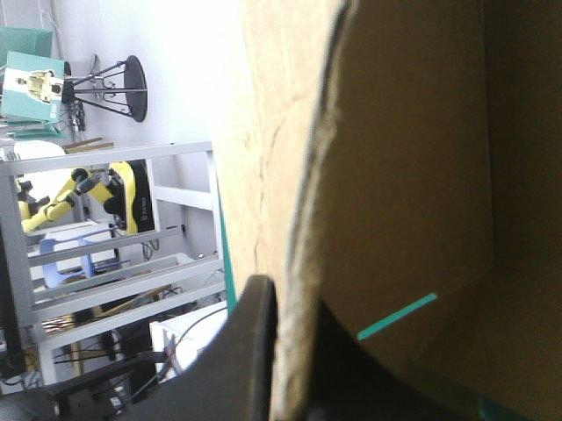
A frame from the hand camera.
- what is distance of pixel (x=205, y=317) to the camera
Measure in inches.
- 68.9 inches.
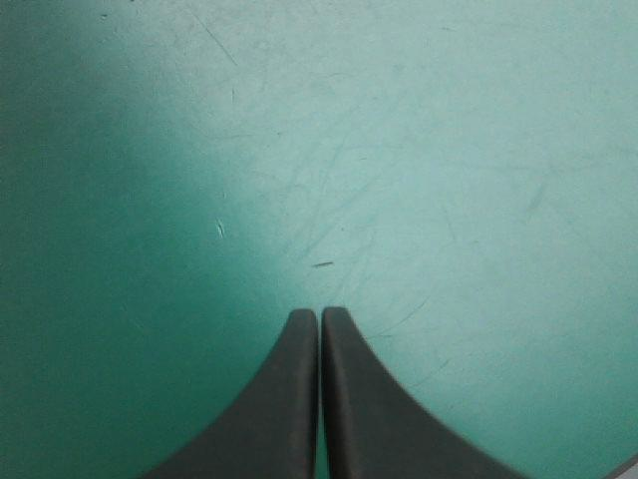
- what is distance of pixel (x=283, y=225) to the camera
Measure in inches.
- 9.0 inches.
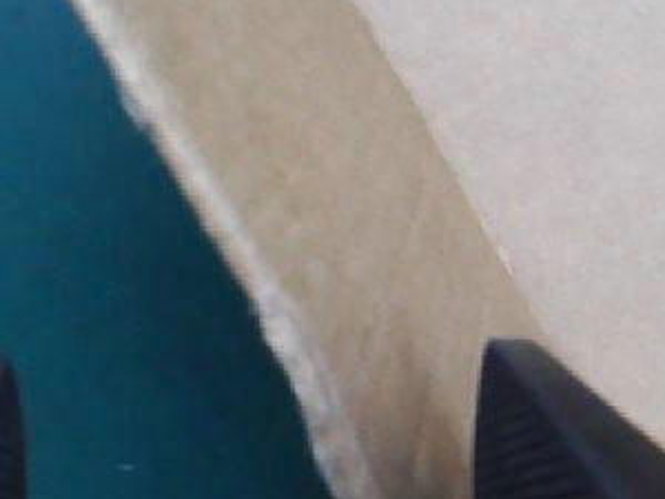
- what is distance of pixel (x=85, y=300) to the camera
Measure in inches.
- 8.7 inches.
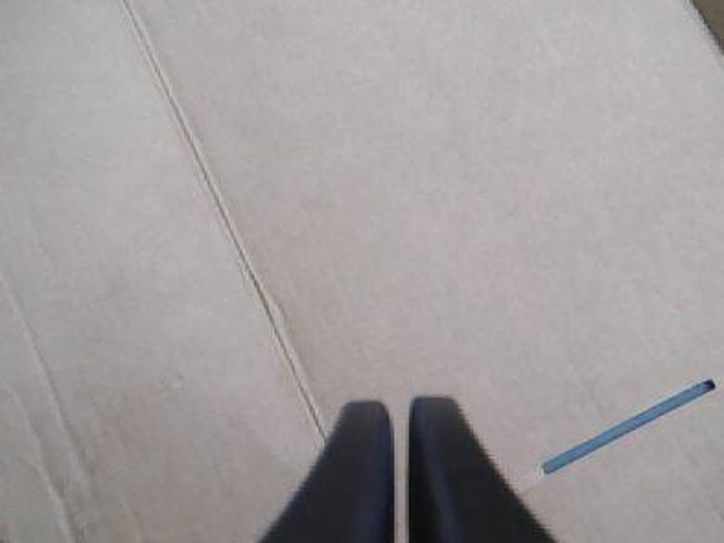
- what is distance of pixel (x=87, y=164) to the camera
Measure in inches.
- 12.2 inches.
